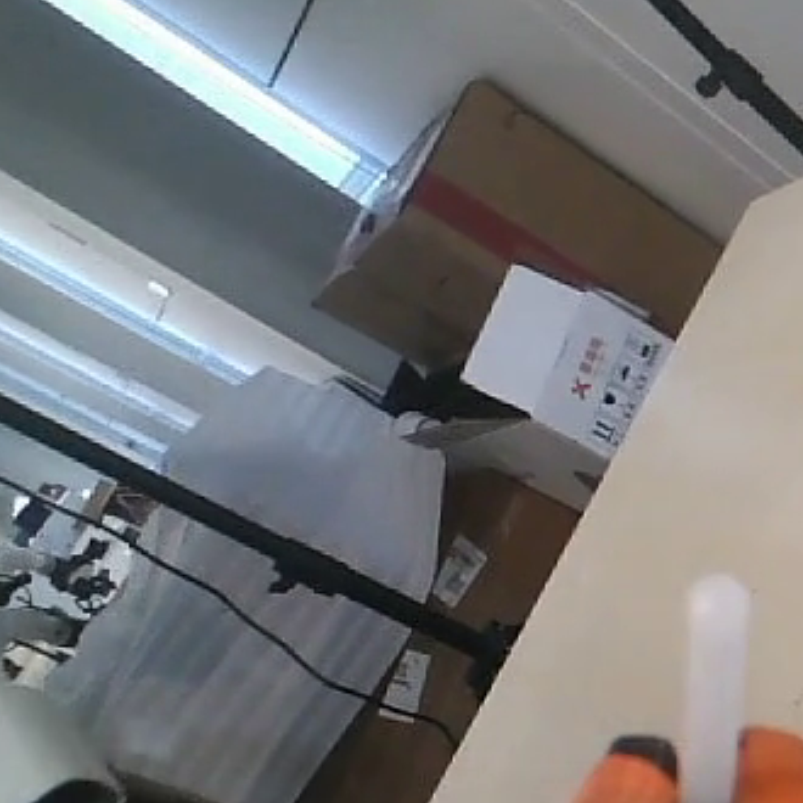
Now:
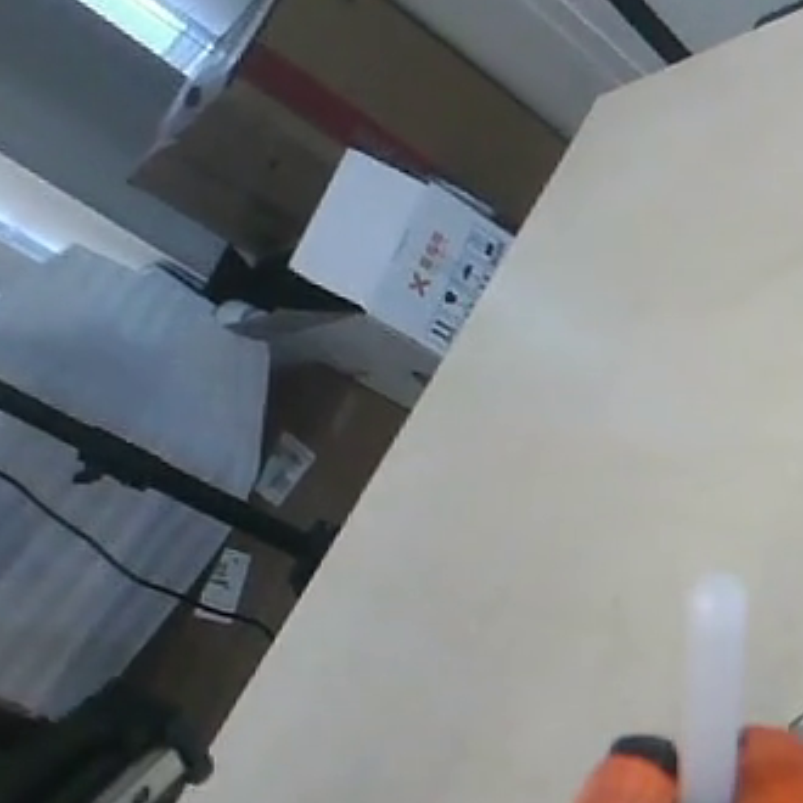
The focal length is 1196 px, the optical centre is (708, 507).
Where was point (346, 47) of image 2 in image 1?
[507, 169]
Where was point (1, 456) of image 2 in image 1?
[204, 568]
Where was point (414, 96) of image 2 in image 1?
[570, 209]
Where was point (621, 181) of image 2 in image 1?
[779, 283]
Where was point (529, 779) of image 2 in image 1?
out of view
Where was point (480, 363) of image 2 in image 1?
[648, 466]
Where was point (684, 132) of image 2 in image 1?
out of view
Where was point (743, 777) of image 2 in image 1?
on the gripper
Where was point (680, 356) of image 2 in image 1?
out of view
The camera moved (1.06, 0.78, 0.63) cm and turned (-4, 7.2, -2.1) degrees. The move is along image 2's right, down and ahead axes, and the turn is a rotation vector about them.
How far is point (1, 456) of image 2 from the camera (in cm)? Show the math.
Same point in image 1: (204, 568)
Lens distortion: too large to triangulate
Depth ≈ 155.6 cm
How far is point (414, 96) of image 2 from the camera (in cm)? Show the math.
Same point in image 1: (570, 209)
Lens distortion: small
Without the rotation = (570, 209) rotated by (4, -7.2, 2.1) degrees = (423, 103)
Parallax in x = 423 - 414 = 9 px, too small to triangulate
Depth ≈ 220.7 cm
